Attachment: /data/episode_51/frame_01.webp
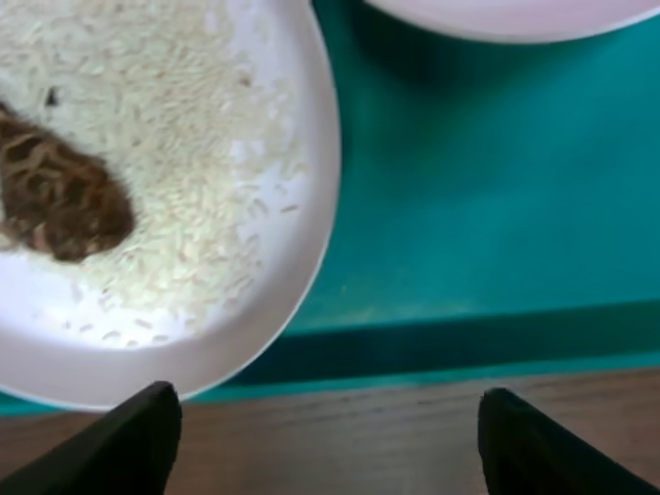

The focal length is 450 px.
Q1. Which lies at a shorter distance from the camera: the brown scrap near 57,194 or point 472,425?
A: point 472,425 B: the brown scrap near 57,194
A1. B

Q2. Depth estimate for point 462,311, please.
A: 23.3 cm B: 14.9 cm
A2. B

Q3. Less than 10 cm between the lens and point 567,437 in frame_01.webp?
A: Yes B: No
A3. A

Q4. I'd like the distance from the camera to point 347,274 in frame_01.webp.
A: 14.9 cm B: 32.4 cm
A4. A

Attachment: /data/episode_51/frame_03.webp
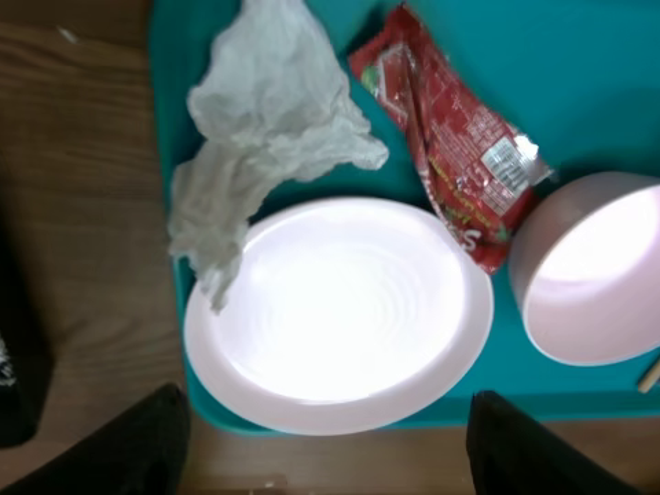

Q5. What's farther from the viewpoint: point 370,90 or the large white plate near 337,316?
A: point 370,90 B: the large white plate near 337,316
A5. B

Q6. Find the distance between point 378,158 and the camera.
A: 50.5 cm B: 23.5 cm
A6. B

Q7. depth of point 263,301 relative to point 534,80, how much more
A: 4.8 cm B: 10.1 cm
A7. A

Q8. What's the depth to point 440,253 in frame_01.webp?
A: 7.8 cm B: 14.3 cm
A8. B

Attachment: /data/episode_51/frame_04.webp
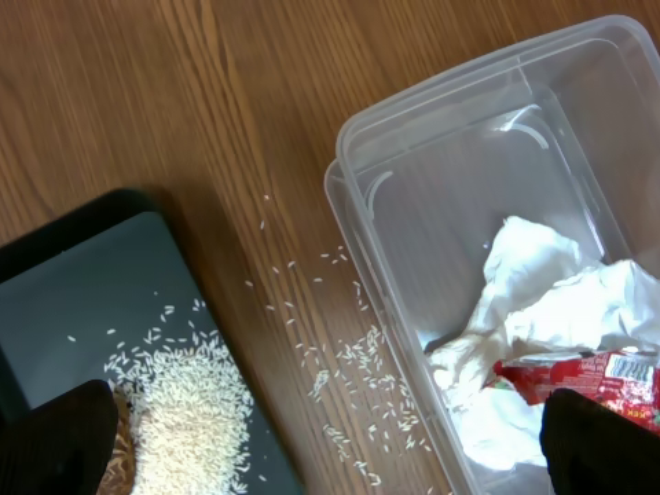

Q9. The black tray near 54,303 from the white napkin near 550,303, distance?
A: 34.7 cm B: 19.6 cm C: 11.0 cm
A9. A

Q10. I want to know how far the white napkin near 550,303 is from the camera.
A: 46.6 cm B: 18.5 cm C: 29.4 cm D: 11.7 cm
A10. C

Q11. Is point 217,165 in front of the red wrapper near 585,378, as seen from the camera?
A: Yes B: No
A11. B

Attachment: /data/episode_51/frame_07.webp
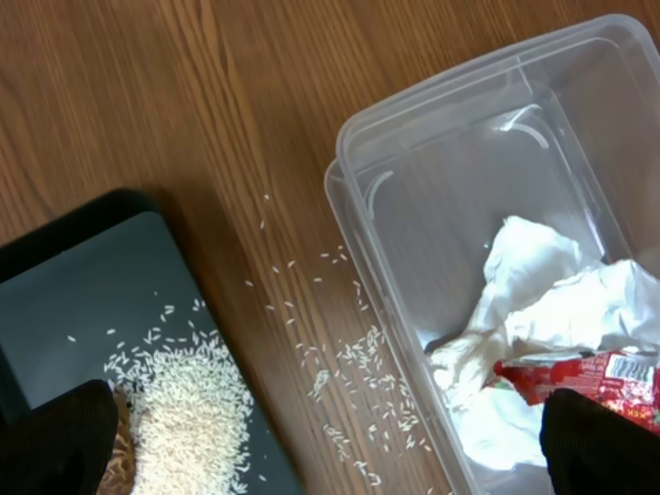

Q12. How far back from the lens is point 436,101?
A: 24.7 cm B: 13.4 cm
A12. A

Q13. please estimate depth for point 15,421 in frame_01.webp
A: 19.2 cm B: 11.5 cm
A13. A

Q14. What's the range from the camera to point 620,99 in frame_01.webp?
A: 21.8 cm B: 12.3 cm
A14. B

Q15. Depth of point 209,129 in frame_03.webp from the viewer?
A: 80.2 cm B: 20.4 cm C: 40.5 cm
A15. B

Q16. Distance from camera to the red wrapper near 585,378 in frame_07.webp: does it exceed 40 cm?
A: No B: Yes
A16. A

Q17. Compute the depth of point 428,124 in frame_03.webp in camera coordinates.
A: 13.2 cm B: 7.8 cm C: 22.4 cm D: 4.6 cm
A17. C

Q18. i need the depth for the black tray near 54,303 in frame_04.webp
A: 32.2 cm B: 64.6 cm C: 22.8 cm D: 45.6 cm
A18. A

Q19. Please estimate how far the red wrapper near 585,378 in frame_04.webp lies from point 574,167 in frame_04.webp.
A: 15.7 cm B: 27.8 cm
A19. A

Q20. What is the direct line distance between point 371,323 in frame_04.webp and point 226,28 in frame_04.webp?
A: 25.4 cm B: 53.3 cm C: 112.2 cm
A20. A

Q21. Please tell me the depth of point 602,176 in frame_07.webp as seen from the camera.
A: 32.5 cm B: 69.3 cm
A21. A

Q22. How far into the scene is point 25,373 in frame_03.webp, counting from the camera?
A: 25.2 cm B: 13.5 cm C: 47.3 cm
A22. A

